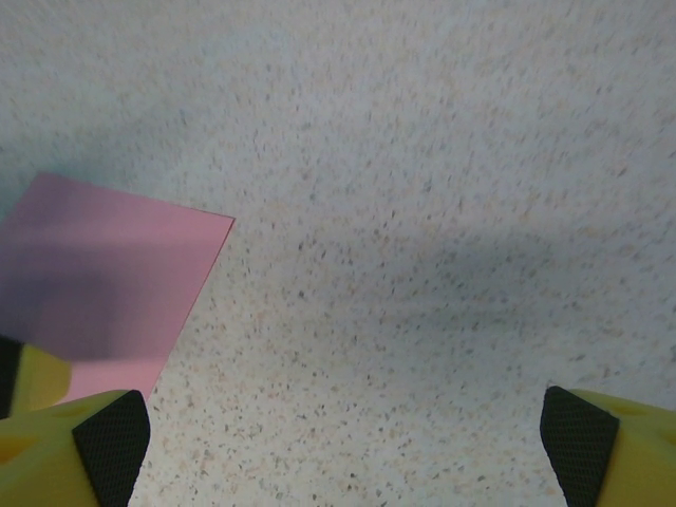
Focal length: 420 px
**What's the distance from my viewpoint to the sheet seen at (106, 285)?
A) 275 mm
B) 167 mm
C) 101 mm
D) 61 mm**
A

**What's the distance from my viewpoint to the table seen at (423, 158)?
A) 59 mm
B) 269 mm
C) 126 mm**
B

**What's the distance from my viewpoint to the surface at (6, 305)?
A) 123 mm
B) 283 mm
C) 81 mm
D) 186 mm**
B

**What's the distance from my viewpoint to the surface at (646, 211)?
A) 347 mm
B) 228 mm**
B

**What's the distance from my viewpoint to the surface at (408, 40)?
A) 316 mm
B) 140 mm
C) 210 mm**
A

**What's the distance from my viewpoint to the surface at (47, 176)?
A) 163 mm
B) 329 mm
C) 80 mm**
B

